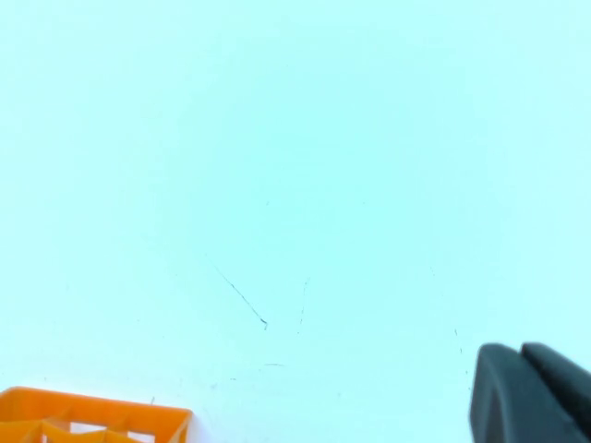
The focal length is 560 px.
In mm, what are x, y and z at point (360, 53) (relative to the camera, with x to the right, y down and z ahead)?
(67, -180, 562)

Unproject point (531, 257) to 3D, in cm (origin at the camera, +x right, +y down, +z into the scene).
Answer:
(23.9, 2.4, 56.8)

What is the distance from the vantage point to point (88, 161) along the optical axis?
0.600 metres

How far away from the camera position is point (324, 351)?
601mm

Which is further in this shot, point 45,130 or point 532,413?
point 45,130

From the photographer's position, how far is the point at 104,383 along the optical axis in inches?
24.76

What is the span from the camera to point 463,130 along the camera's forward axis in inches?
22.03

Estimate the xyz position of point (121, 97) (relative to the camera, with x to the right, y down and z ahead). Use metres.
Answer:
(-0.180, -0.143, 0.590)

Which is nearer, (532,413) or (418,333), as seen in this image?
(532,413)

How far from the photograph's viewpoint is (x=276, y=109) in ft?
1.889

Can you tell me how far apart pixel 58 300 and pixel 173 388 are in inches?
6.27

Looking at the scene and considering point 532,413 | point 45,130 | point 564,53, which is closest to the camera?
point 532,413

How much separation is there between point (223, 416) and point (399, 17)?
0.457m

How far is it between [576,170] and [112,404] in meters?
0.539

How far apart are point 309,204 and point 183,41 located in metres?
0.212

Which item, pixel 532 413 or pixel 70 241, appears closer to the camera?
pixel 532 413

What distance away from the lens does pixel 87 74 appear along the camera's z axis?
0.591 m

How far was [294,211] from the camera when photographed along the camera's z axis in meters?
0.585

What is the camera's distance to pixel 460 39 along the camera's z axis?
0.550 m

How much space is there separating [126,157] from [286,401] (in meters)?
0.314

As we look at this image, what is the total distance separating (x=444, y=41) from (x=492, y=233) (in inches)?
7.75

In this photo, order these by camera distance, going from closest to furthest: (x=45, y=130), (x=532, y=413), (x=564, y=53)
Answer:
(x=532, y=413)
(x=564, y=53)
(x=45, y=130)

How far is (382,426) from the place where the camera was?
604mm
